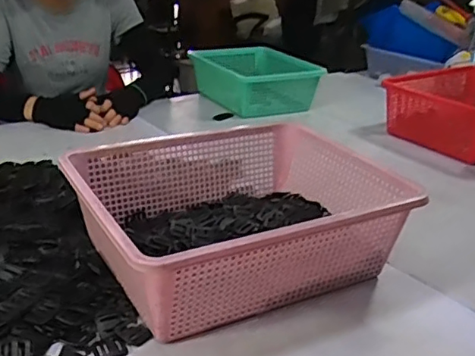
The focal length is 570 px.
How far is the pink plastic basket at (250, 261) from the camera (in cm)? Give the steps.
Edges: (118, 282), (419, 187)
Physical span ≈ 40.6 cm
Apparent span = sqrt((419 - 118)^2 + (282 - 187)^2) = 316 px
Depth = focal length * physical span / apparent span = 570 * 40.6 / 316 = 73.2 cm
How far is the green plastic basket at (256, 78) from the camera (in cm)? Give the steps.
Edges: (195, 81), (326, 73)
Physical span ≈ 32.8 cm
Apparent span = sqrt((326 - 195)^2 + (81 - 73)^2) = 131 px
Depth = focal length * physical span / apparent span = 570 * 32.8 / 131 = 142.7 cm
